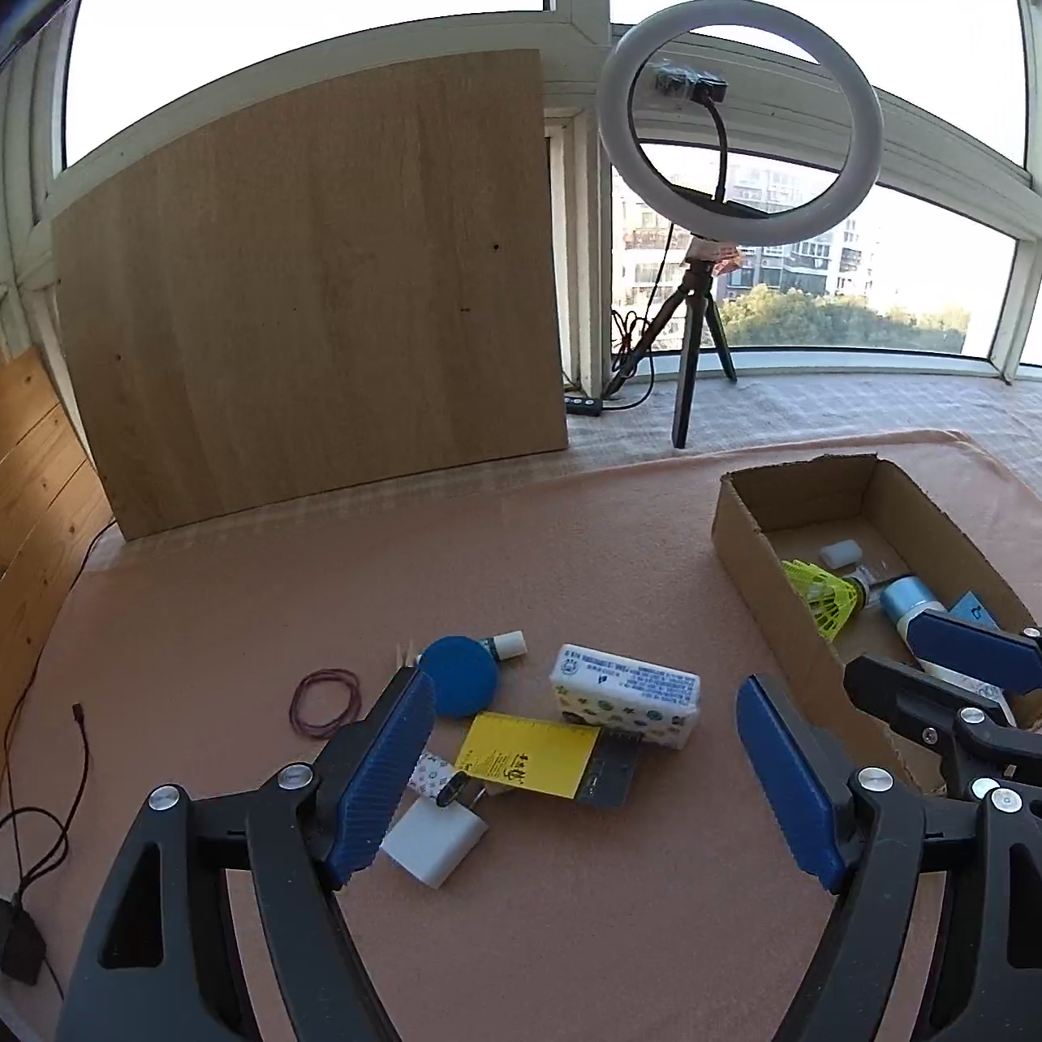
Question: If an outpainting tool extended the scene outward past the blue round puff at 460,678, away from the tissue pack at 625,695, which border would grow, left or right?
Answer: left

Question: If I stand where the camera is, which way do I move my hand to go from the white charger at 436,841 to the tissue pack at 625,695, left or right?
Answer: right

